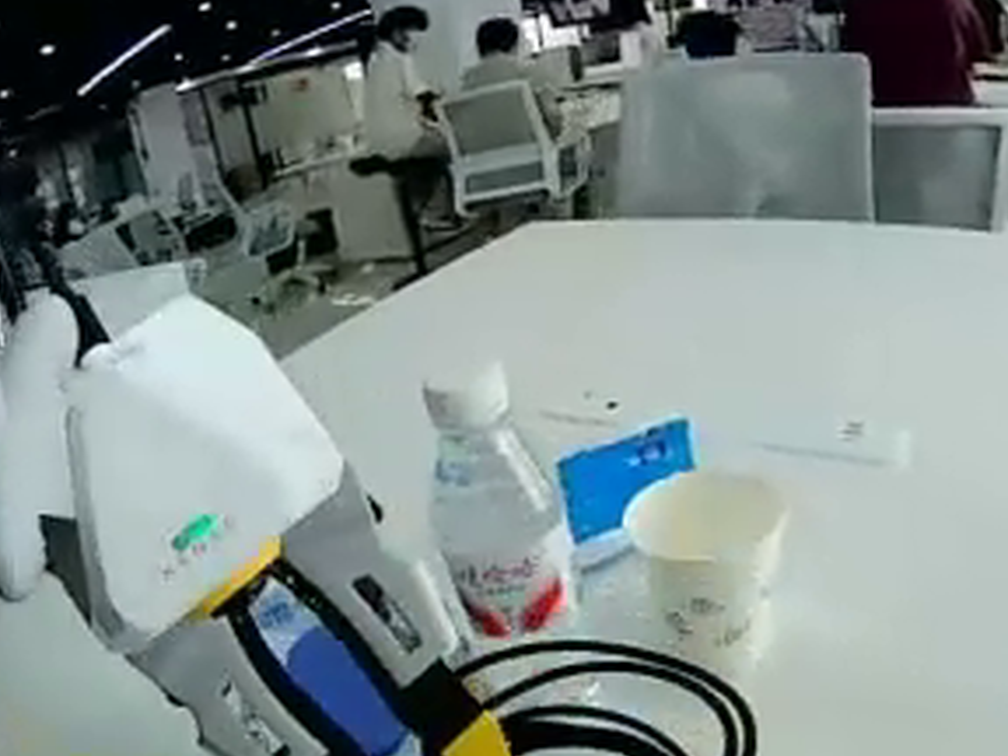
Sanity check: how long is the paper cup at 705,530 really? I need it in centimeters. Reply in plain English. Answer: The estimated length of the paper cup at 705,530 is 9.4 centimeters.
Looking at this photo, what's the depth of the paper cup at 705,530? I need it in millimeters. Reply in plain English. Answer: The paper cup at 705,530 sits 349 millimeters from the camera.
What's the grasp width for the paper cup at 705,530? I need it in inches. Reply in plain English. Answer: In reality, the paper cup at 705,530 is 2.3 inches wide.
